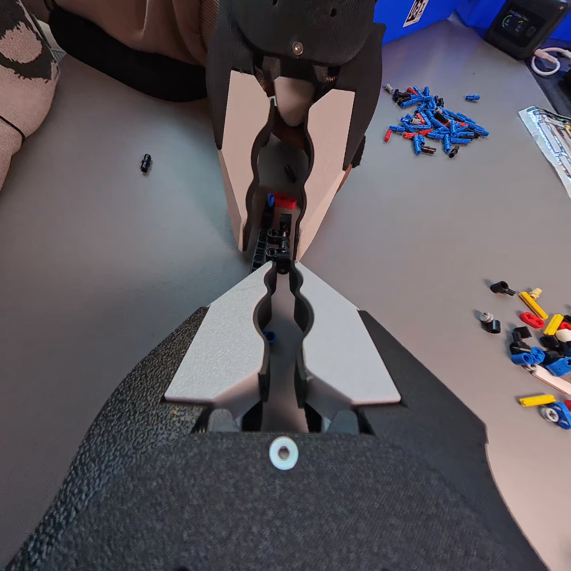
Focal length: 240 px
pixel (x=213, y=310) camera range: 94 mm
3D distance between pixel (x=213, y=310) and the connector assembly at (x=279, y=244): 77 mm
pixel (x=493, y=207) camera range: 228 mm
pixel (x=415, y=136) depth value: 250 mm
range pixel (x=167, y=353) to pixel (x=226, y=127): 131 mm
